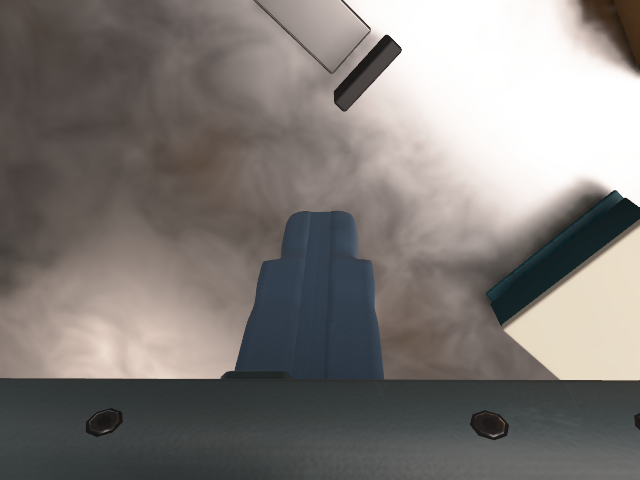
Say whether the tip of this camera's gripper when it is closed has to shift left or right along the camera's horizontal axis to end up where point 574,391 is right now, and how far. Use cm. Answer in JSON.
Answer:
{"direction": "right", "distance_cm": 3.4}

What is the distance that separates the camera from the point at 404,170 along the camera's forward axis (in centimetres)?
41.0

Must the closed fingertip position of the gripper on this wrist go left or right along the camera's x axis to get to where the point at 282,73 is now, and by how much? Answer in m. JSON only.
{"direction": "left", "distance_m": 0.027}

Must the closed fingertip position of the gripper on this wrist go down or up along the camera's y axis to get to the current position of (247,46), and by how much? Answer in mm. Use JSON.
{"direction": "up", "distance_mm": 135}

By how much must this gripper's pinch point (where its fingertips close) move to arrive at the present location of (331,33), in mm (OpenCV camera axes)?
(7, -138, 193)

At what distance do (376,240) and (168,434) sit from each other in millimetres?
374

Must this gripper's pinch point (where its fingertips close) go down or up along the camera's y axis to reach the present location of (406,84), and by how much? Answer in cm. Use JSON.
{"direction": "up", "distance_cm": 11.1}

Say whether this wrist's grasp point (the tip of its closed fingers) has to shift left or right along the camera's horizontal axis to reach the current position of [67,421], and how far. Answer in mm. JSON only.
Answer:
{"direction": "left", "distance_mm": 34}

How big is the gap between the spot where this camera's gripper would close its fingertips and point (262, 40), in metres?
0.251

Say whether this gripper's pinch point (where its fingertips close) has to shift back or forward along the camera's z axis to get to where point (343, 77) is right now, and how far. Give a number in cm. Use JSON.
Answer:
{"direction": "forward", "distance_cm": 21.6}

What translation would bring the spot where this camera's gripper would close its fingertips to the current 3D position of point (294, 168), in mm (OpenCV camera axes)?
(-20, -55, 246)

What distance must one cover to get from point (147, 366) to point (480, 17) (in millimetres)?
405

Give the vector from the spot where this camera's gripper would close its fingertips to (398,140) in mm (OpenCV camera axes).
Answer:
(58, -74, 235)

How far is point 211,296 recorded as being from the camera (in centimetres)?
46.3

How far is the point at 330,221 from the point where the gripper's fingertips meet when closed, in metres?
0.013

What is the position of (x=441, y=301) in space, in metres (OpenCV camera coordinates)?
(0.105, 0.053, 0.462)

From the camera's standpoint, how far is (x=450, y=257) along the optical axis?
1.452 feet

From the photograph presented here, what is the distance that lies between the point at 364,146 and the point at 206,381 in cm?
34.1

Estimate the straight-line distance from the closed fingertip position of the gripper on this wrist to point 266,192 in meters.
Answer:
0.262

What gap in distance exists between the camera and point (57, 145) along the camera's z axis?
0.405 meters
